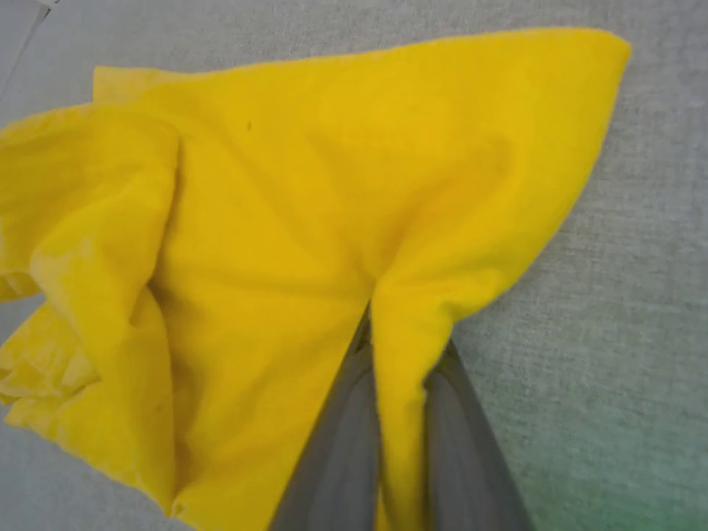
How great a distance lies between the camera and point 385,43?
0.388 ft

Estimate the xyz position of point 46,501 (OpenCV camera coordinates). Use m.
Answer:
(-0.147, 0.113, 0.181)

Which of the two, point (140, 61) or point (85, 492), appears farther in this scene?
point (140, 61)

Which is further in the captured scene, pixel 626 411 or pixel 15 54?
pixel 15 54

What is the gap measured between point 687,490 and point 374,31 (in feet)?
0.49

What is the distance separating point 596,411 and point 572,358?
0.01m

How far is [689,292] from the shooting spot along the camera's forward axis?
6.9 cm

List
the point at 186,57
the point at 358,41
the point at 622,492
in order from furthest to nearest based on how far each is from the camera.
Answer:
the point at 186,57 → the point at 358,41 → the point at 622,492

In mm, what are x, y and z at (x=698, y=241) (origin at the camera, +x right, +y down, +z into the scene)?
(74, -5, 70)

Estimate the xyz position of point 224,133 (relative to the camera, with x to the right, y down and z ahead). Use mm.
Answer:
(-48, -49, 140)

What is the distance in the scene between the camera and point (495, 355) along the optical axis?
3.47 inches

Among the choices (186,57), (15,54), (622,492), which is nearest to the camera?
(622,492)

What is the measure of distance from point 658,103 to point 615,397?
0.07 meters

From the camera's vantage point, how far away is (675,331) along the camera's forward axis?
0.07 metres

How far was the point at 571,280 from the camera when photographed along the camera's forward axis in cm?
8.2

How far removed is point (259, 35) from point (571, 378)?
16.6 cm

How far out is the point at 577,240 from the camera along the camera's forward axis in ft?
0.27

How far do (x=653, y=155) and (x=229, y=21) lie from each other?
0.17 metres

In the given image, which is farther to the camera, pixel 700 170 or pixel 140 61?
pixel 140 61

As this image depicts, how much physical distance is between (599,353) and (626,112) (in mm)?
58

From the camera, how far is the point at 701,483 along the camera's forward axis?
6.3 cm

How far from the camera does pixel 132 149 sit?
0.489ft

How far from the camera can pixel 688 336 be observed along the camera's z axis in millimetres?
68
